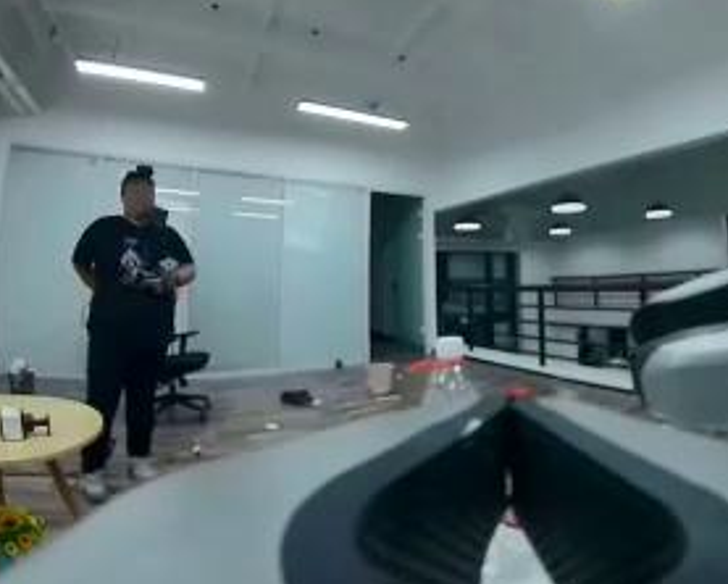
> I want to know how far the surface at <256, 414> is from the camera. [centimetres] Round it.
352 cm.
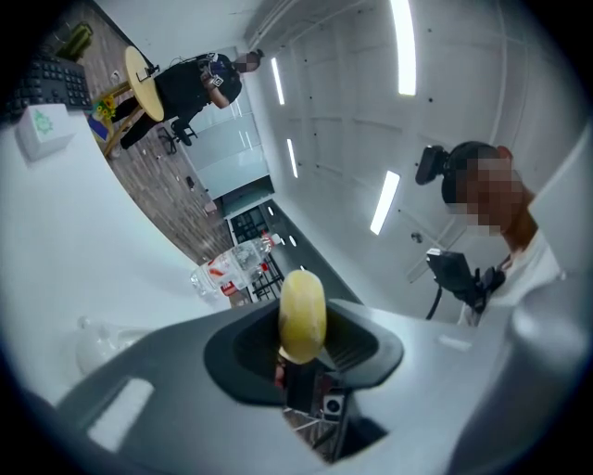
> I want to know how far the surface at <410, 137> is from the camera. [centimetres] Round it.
166 cm.
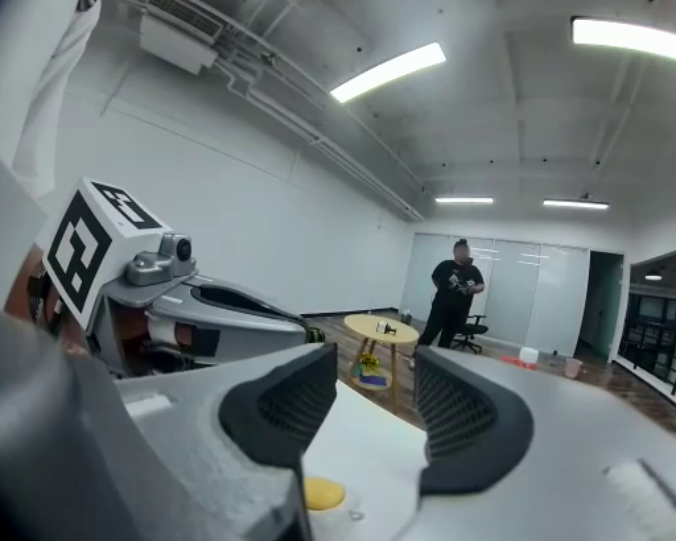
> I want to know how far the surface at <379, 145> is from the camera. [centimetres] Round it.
346 cm.
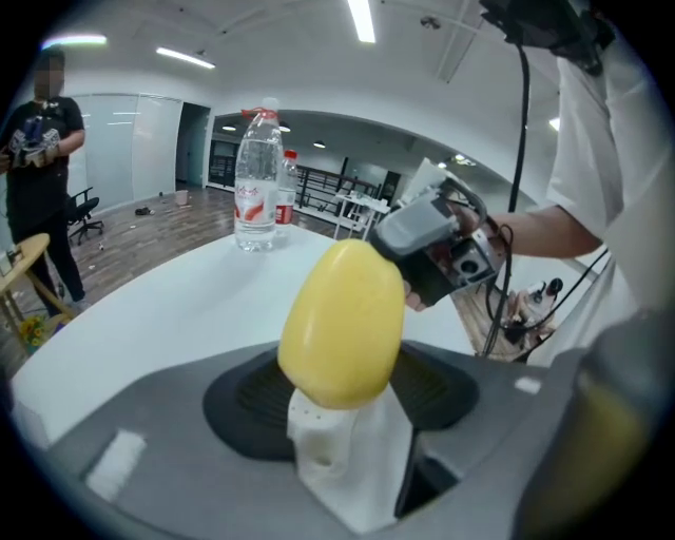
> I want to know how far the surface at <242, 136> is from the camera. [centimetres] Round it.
362 cm.
